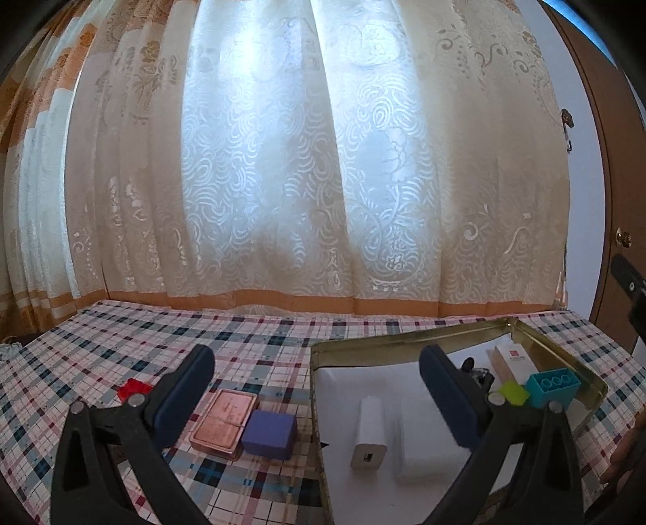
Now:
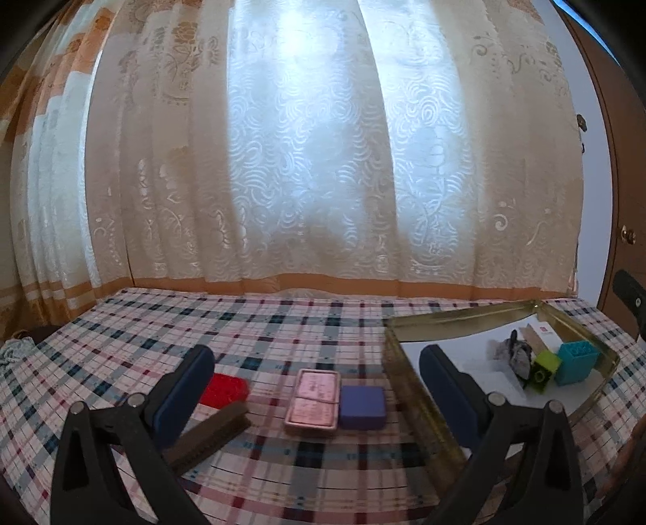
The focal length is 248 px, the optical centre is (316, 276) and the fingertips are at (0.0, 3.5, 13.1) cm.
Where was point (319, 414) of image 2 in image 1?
[222, 435]
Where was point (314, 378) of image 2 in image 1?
[230, 398]
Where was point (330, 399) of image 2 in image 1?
[237, 421]
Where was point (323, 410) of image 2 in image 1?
[227, 432]
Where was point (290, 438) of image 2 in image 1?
[196, 454]
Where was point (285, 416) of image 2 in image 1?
[193, 432]
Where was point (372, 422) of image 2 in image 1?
[272, 452]
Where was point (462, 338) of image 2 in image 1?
[408, 364]
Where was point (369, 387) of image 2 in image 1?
[282, 414]
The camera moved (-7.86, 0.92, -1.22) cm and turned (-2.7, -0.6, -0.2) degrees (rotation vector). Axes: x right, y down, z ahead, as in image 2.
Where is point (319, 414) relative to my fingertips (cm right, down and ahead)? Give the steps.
In image 1: (222, 435)
Lens distortion: too large to triangulate
Depth ≈ 18.2 cm
Right of the camera ≈ 0.3 cm
Down from the camera ≈ 11.4 cm
From the fingertips = (right, down, depth) - fingertips = (0.3, 11.4, 18.2) - (0.0, 3.5, 13.1) = (0.3, 7.9, 5.1) cm
Would the fingertips close on that exact spot? no
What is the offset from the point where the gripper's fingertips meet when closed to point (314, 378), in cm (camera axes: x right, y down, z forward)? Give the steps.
In image 1: (230, 398)
Lens distortion: too large to triangulate
Depth ≈ 22.5 cm
Right of the camera ≈ -0.2 cm
Down from the camera ≈ 9.8 cm
From the fingertips = (right, down, depth) - fingertips = (-0.2, 9.8, 22.5) - (0.0, 3.5, 13.1) = (-0.2, 6.3, 9.4) cm
Would the fingertips close on that exact spot? no
